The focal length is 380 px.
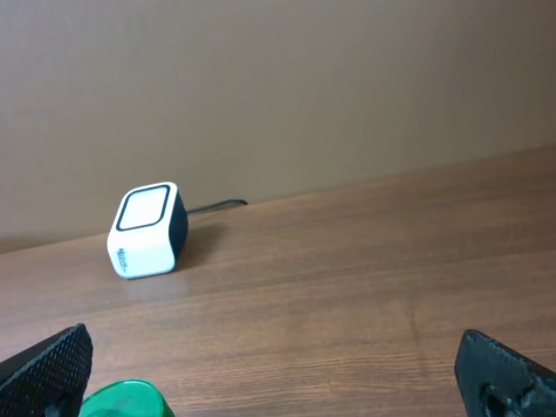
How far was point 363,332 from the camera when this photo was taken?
34.0 cm

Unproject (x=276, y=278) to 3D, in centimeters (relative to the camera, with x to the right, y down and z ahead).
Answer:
(-0.1, 8.1, 44.3)

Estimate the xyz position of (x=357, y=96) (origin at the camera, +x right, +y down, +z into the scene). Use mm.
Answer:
(118, -166, 565)

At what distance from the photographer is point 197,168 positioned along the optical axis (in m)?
0.631

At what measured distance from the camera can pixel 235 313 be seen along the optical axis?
1.325ft

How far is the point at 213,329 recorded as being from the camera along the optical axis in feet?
1.276

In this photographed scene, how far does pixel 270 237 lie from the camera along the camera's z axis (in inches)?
20.94

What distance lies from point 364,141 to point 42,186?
0.558 m

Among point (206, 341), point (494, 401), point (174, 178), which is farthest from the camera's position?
point (174, 178)

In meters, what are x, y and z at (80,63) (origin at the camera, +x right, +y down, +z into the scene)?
(-0.295, -0.216, 0.559)

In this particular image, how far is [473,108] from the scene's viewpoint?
0.565m

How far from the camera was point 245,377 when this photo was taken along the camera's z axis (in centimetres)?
32.5

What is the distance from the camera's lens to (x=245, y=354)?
0.349m

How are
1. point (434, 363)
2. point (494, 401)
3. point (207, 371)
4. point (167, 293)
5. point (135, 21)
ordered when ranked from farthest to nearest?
point (135, 21) → point (167, 293) → point (207, 371) → point (434, 363) → point (494, 401)

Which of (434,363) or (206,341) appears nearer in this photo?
(434,363)

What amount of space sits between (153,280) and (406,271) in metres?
0.318

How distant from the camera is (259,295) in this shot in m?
0.421

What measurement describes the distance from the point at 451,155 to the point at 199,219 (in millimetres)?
421

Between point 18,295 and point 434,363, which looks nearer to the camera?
point 434,363

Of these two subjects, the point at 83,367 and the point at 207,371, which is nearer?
the point at 83,367

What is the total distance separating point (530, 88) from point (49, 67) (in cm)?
71.2

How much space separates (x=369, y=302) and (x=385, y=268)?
56mm

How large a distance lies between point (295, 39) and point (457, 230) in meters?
0.333
